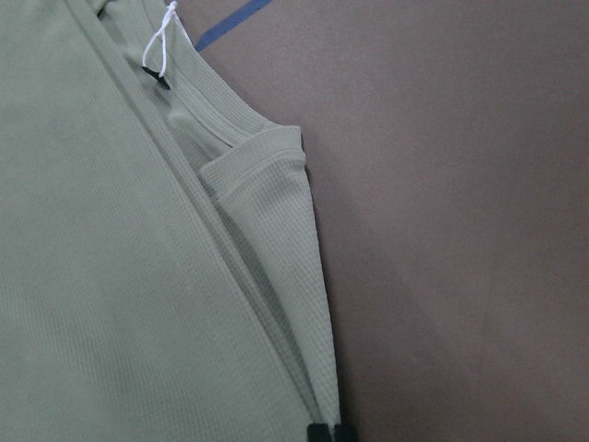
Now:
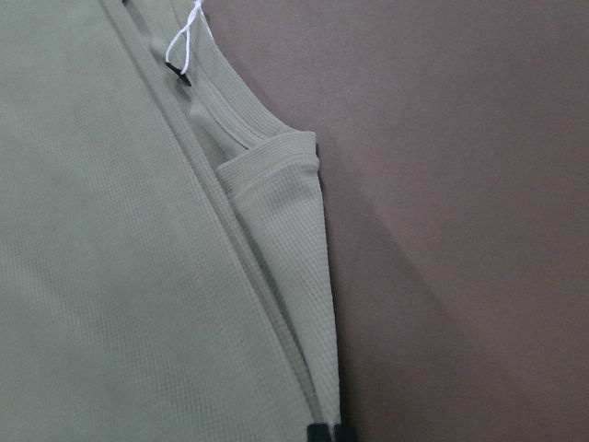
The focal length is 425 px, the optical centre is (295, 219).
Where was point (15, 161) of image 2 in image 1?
[75, 229]
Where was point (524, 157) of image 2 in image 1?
out of view
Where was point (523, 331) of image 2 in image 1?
out of view
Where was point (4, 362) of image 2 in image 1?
out of view
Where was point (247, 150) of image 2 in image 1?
moved
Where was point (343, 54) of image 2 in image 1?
[442, 97]
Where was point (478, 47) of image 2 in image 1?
out of view
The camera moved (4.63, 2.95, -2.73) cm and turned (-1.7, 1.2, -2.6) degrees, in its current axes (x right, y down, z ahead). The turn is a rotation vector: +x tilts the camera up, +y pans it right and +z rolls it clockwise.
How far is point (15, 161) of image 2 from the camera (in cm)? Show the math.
Match in image 1: (75, 229)
Lens distortion: small
Without the rotation = (75, 229) rotated by (1.7, -1.2, 2.6) degrees = (64, 206)
Shift in x = 64 - 15 = 49 px
Pixels from centre = 64 - 295 = -231 px
Depth = (focal length * move right - pixels from centre * move ahead) / shift = (425 * 4.63 - (-231) * (-2.73)) / 49 = (1967.75 - 630.63) / 49 = 1337.12 / 49 = 27.3 cm
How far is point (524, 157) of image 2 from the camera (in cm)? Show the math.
Match in image 1: out of view, so can't triangulate
Depth by eye: about 21.0 cm
